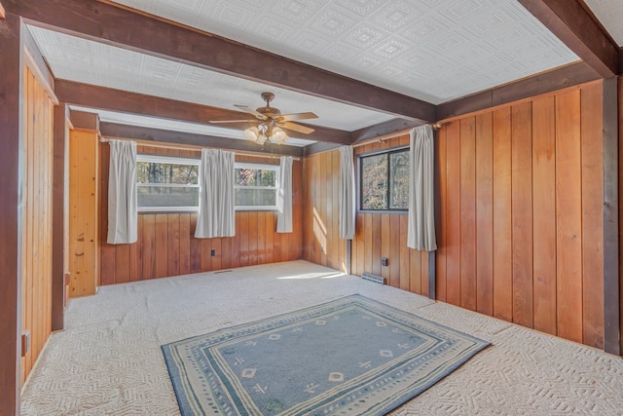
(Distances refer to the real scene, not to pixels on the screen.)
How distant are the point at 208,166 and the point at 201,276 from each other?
6.04 feet

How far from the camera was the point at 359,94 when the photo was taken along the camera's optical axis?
9.48 ft

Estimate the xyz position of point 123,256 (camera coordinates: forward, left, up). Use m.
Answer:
(4.57, 2.84, -0.73)

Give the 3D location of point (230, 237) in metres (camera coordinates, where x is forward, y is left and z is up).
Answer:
(5.50, 1.48, -0.53)

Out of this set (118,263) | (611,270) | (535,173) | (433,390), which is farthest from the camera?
(118,263)

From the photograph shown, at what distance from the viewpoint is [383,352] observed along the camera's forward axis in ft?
7.97

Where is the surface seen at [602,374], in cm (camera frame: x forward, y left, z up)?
(210, -201, -115)

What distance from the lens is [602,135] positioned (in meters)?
2.41

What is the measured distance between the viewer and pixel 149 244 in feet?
15.7

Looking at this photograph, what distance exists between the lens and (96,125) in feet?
12.8

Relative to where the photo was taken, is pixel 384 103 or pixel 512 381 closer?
pixel 512 381

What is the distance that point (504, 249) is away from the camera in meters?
3.07

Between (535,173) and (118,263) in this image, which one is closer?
(535,173)

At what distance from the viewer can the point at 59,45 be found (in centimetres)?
222

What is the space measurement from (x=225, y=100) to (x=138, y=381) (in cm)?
275

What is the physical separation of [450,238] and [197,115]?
3.30 m

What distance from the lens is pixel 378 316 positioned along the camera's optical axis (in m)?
3.19

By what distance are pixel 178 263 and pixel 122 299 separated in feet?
4.24

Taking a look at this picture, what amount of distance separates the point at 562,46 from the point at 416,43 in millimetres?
1077

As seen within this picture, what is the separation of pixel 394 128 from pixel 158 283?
412 centimetres

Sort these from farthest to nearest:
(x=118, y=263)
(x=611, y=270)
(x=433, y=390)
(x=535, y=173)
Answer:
(x=118, y=263), (x=535, y=173), (x=611, y=270), (x=433, y=390)

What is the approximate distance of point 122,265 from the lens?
4.55 meters

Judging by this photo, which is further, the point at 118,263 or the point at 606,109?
the point at 118,263
